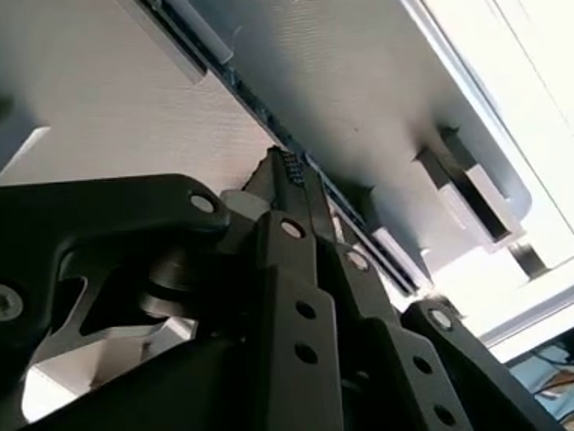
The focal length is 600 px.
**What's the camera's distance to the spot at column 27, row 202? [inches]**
3.6 in

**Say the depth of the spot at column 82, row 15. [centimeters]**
18.1 cm

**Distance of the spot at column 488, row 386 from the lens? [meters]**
0.109 m

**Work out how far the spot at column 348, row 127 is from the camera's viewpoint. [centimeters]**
20.7 cm

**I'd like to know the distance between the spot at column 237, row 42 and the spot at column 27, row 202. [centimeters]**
11.4 cm

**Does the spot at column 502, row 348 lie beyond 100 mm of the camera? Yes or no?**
Yes

